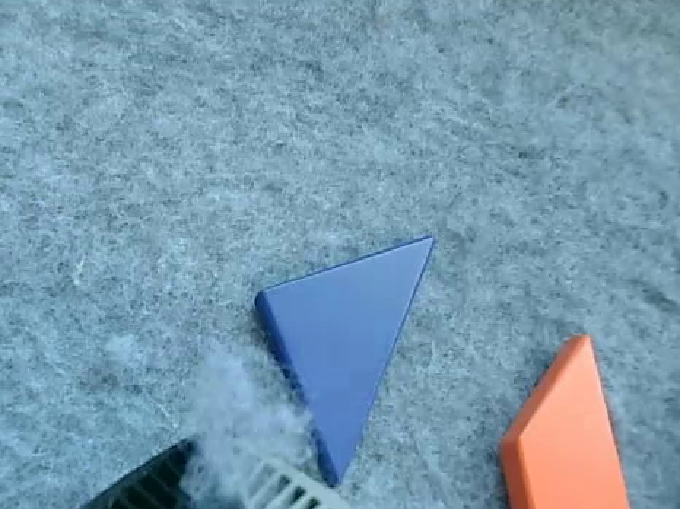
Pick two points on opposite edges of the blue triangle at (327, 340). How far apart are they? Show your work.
Real span ≈ 3.1 cm
Edge pixels: (257, 314), (387, 363)
Span in the image = √((387 − 257)² + (363 − 314)²) = 139 px
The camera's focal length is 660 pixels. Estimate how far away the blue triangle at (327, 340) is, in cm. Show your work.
Depth = focal length × real span ÷ span in the image = 660 × 3.1 ÷ 139 = 14.7 cm
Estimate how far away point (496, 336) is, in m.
0.159
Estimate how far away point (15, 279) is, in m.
0.147
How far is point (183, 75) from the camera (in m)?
0.165
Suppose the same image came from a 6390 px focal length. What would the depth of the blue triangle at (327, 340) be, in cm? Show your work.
Depth = focal length × real span ÷ span in the image = 6390 × 3.1 ÷ 139 = 142.5 cm
